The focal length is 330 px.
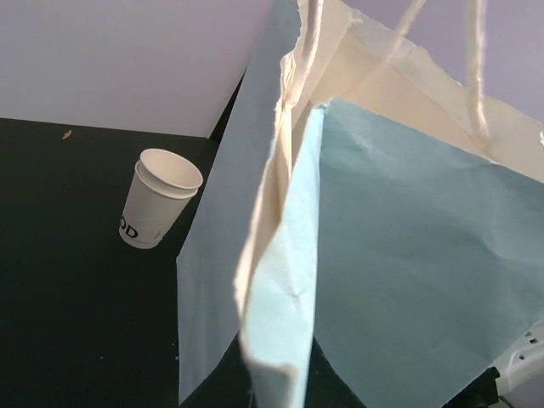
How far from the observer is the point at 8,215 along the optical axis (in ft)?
1.319

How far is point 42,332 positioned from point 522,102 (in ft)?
2.699

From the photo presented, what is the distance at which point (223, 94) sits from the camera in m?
0.925

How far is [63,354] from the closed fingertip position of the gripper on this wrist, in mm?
319

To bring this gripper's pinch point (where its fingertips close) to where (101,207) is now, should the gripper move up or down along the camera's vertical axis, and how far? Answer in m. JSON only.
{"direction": "up", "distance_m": 0.031}

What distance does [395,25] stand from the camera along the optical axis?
2.411 ft

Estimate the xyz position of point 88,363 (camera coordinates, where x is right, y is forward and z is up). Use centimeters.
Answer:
(-18.0, 32.3, -15.4)

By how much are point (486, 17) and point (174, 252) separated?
0.717 meters

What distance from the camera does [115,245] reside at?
458 millimetres

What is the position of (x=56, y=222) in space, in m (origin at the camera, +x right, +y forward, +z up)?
(-0.284, 0.433, -0.021)

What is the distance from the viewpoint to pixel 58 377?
300 millimetres

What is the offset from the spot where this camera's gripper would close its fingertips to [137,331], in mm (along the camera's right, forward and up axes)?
(-155, 281, -110)

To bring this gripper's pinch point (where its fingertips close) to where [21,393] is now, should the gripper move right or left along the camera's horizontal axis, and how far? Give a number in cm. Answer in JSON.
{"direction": "left", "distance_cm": 21.2}

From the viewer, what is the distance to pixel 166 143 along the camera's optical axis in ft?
2.584

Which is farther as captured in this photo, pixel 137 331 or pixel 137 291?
pixel 137 291

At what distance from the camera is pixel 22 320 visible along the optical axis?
321 mm

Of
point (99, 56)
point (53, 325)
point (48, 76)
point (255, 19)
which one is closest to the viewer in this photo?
point (53, 325)

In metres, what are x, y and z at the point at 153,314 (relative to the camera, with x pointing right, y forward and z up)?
(-0.146, 0.405, -0.132)

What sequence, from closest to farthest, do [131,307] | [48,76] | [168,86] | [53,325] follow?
1. [53,325]
2. [131,307]
3. [48,76]
4. [168,86]

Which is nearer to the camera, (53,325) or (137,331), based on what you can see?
(53,325)

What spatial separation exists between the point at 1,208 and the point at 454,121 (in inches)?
19.24

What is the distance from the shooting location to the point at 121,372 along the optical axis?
33.2 cm

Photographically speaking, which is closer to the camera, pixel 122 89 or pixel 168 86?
pixel 122 89

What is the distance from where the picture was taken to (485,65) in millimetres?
643

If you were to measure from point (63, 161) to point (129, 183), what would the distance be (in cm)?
10.5

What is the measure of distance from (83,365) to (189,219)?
1.013 feet

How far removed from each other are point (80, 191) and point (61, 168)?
0.190 ft
